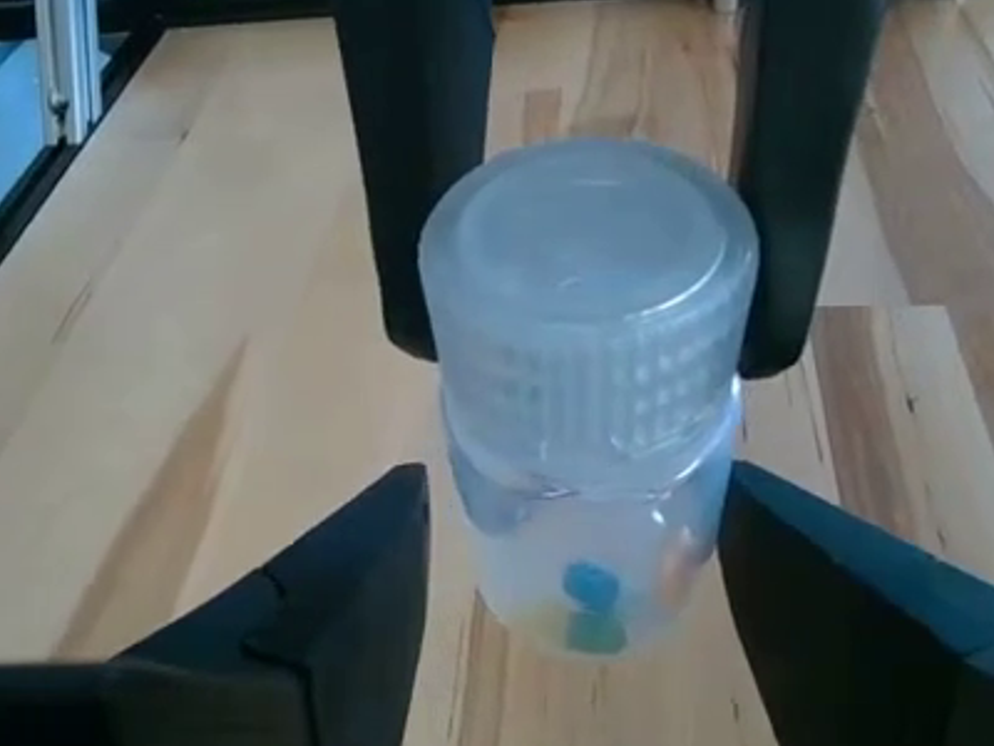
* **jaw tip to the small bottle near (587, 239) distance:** 4.2 cm
